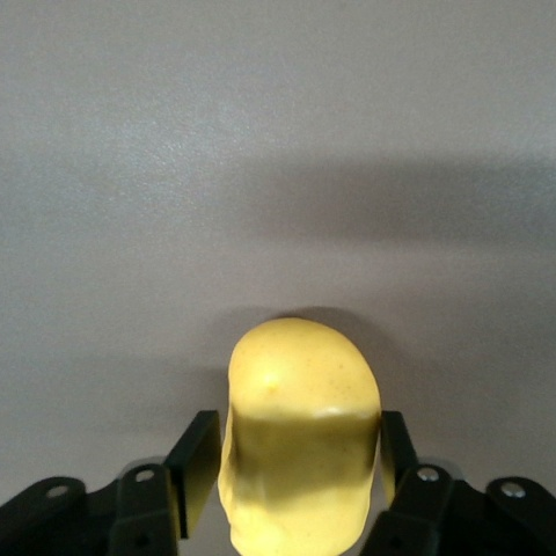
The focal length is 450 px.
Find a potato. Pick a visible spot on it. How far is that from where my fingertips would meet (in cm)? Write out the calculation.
Where the fingertips would meet: at (299, 452), depth ≈ 16.4 cm
Potato: at (305, 404), depth ≈ 13.8 cm
Ahead = object depth - fingertip depth = 13.8 - 16.4 = -2.6 cm
Right of the fingertips ≈ 0.3 cm
Down from the fingertips ≈ -2.5 cm
Distance = √(ahead² + right² + down²) = √((-2.6)² + 0.3² + (-2.5)²) = 3.6 cm
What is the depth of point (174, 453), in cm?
12.7
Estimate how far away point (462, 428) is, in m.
0.182
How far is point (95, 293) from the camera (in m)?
0.173
